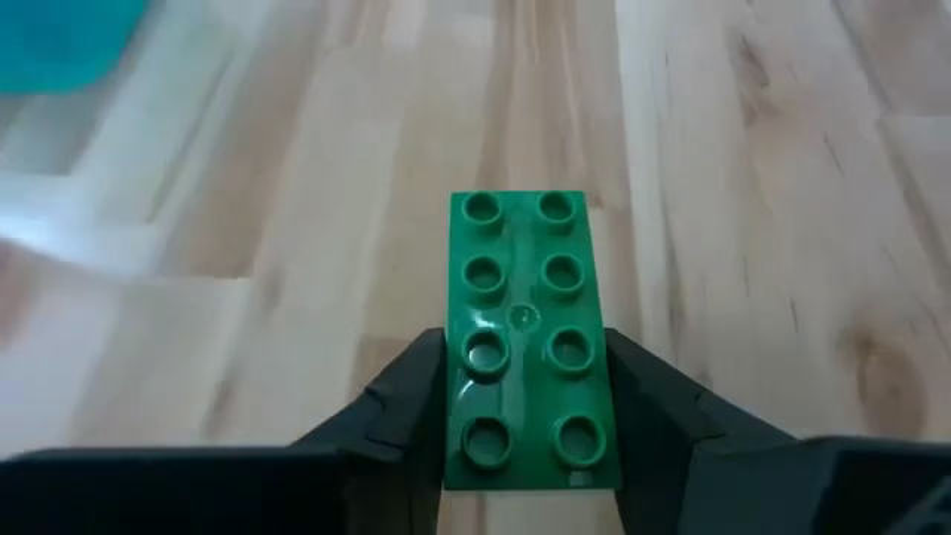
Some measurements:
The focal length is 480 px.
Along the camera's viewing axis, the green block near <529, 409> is 3 in out.
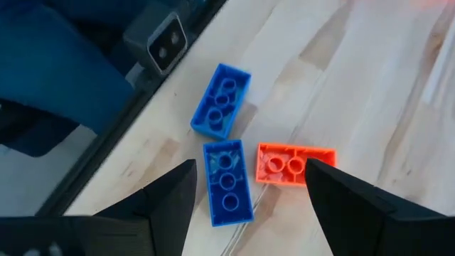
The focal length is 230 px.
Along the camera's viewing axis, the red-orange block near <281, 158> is 7 in out.
